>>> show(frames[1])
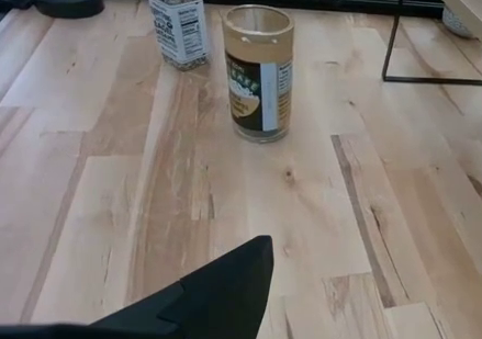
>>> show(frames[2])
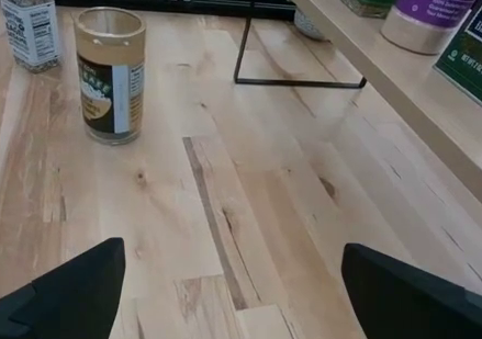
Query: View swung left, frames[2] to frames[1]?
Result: yes
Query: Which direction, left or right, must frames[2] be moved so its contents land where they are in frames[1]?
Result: right
